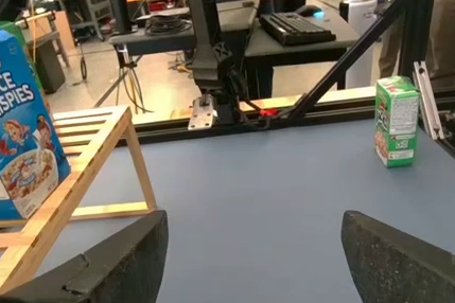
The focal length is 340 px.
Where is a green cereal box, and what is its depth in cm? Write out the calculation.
Position in the image: (397, 97)
Opposite edges: (395, 166), (397, 77)
Span in pixels = sqrt((397 - 395)^2 + (166 - 77)^2) = 89 px
Real span: about 13.4 cm
Depth = focal length * real span / span in pixels = 340 * 13.4 / 89 = 51.2 cm
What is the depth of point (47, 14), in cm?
462.7
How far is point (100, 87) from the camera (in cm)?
396.6
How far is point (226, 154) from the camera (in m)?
0.641
